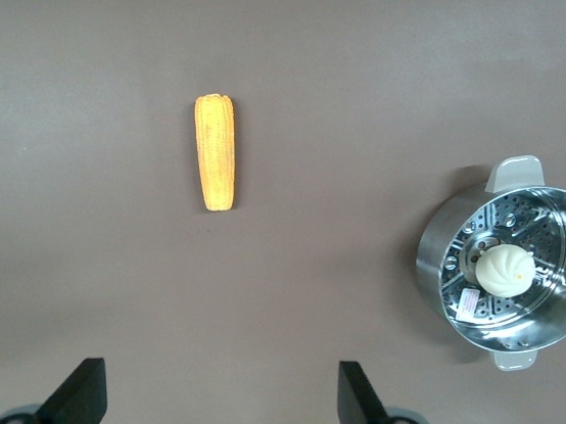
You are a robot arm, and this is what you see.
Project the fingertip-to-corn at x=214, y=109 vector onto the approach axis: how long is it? Along where the gripper points, the separation between its tips and the corn is 0.365 metres.
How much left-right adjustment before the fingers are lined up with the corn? The left/right displacement of the corn relative to the tool tip is 0.034 metres to the left.
